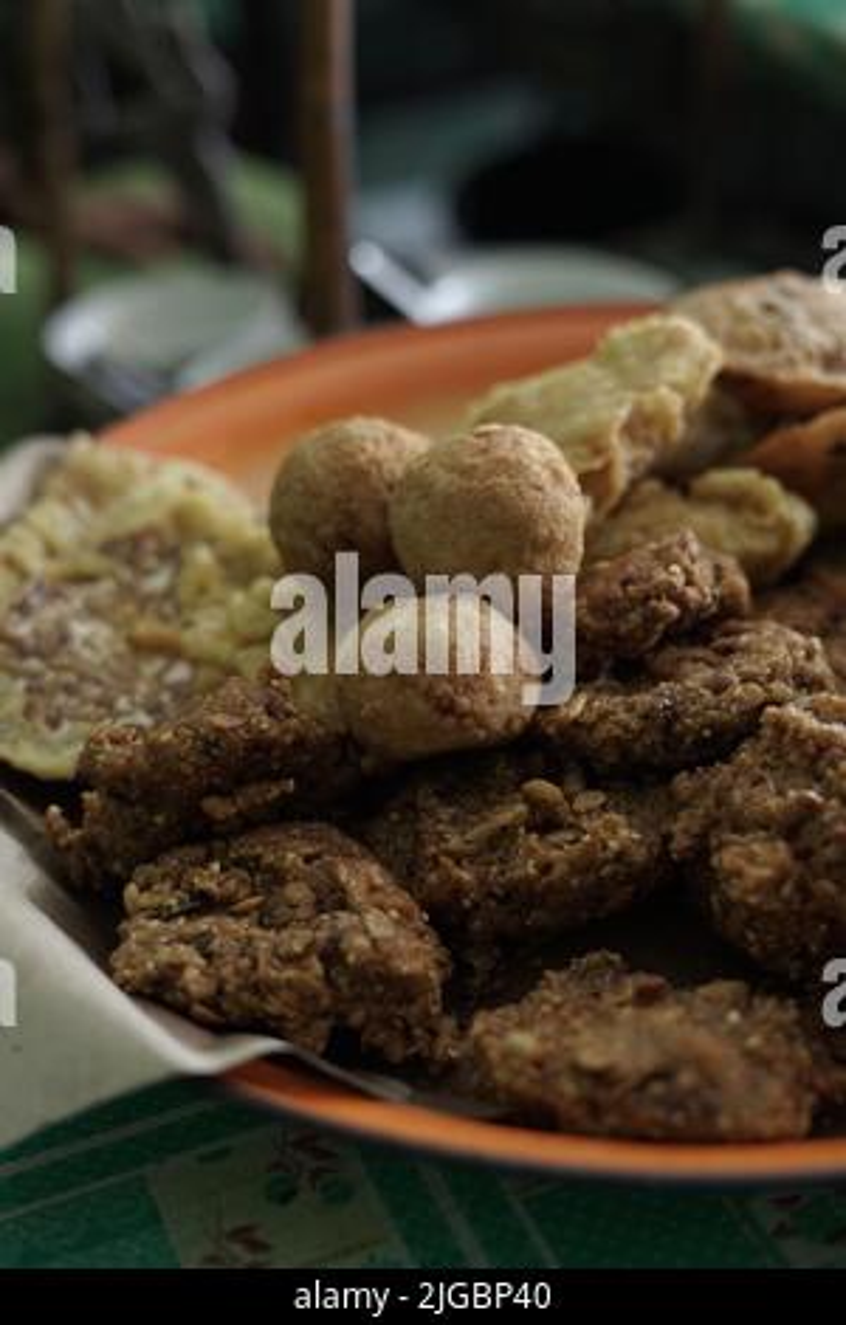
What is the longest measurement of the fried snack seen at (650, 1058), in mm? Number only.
71
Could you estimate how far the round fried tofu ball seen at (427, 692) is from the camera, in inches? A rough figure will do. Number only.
22
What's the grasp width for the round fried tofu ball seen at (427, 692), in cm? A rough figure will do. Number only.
4
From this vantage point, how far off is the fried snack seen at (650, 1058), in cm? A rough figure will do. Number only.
51
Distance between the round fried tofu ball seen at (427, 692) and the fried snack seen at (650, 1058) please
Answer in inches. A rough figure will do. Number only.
4
